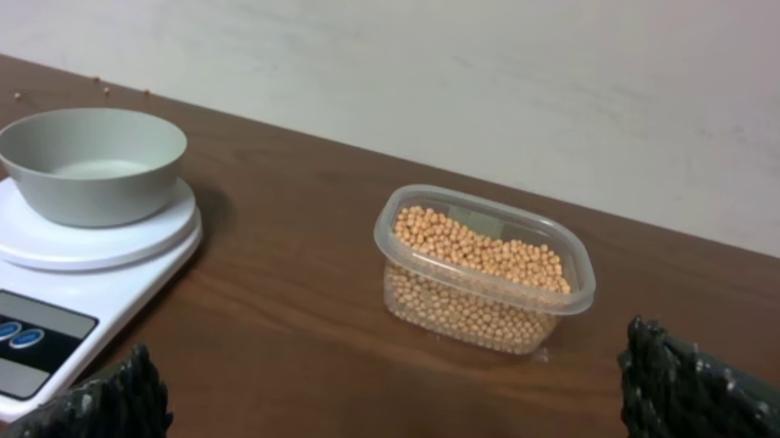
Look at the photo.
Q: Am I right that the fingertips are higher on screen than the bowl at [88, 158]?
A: No
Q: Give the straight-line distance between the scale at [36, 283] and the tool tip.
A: Approximately 0.287 m
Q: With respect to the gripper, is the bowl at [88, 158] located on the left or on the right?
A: Left
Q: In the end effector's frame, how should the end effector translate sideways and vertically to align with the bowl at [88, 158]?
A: 0.238 m left, 0.042 m down
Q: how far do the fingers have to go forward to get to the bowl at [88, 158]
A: Approximately 0.287 m
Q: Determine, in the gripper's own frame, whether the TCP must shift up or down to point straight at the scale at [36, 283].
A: Down
